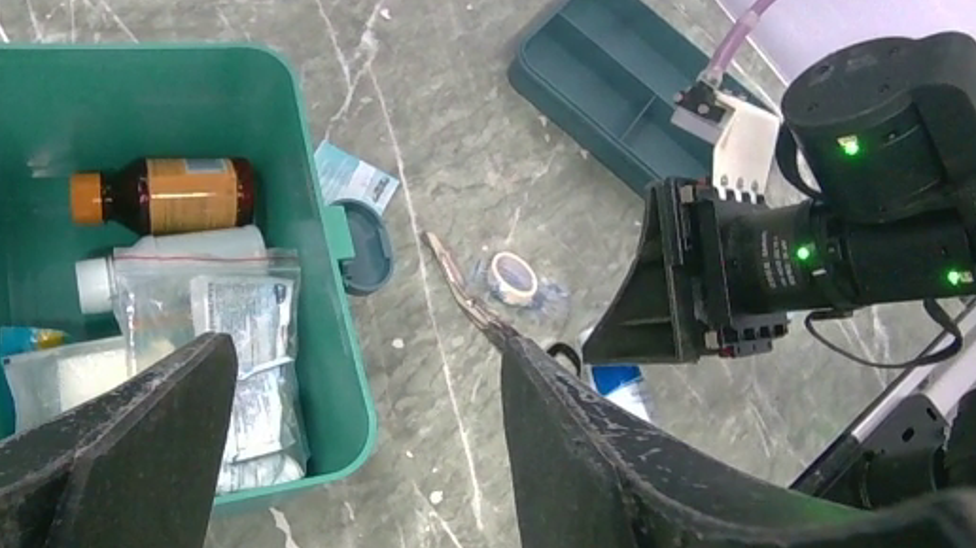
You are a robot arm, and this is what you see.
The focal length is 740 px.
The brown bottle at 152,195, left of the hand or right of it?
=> left
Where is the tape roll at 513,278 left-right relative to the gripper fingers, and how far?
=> right: 7.3 cm
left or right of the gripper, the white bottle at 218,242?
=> left
